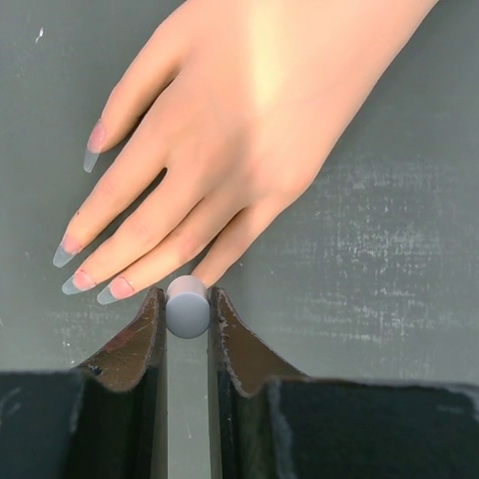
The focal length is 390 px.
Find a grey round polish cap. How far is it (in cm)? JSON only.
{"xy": [188, 304], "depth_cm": 12.6}
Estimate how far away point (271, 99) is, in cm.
13.7
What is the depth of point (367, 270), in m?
0.175
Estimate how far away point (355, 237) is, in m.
0.174
